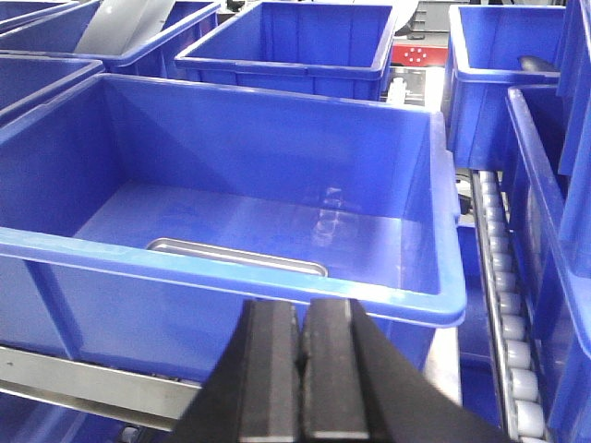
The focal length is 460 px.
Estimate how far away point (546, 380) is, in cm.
44.2
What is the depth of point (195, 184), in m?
0.712
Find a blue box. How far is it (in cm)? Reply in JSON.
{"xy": [310, 48], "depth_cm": 112.6}
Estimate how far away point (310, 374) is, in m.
0.089
